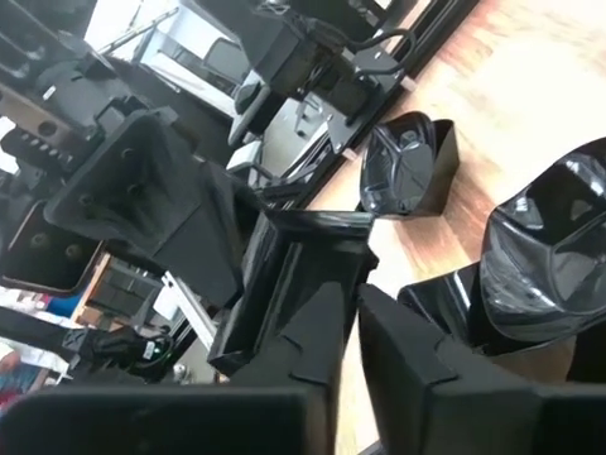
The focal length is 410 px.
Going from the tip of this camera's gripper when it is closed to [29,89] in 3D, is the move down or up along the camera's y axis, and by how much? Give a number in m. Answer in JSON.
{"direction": "up", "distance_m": 0.071}

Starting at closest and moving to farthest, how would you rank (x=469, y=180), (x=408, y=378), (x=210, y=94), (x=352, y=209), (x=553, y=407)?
1. (x=553, y=407)
2. (x=408, y=378)
3. (x=469, y=180)
4. (x=352, y=209)
5. (x=210, y=94)

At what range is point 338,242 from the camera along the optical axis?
0.444 feet

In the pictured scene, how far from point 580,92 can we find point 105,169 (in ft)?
0.935

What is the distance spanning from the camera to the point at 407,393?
0.068 meters

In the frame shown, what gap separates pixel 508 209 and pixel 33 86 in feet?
0.698

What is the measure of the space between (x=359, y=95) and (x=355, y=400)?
348mm

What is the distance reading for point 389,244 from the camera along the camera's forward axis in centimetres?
36.1

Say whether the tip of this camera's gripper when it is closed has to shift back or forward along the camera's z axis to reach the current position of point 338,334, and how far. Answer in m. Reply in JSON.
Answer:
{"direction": "back", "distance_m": 0.033}

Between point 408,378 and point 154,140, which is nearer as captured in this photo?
point 408,378

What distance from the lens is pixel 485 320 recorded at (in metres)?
0.170

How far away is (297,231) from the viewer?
143mm

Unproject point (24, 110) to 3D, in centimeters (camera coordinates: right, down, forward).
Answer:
(-10.4, -4.4, 15.4)

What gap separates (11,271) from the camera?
197mm

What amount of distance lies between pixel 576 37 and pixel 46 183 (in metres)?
0.349

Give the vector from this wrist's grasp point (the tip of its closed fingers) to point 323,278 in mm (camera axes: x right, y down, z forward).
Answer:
(-6, -2, 27)

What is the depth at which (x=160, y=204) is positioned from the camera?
182 millimetres

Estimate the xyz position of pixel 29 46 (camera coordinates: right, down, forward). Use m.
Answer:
(-0.107, -0.071, 0.160)

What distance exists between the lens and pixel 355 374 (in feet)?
1.029

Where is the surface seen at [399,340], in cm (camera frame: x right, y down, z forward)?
(1.7, 2.0, 7.3)

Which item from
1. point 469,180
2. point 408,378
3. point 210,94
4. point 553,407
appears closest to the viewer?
point 553,407

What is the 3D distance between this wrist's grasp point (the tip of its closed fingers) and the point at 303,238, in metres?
0.038

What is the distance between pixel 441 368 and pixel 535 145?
26.1 cm

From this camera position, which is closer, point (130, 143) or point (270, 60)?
point (130, 143)

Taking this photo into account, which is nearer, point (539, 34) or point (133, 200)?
point (133, 200)

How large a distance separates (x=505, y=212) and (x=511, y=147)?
11.5 cm

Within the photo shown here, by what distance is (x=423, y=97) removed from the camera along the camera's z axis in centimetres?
44.3
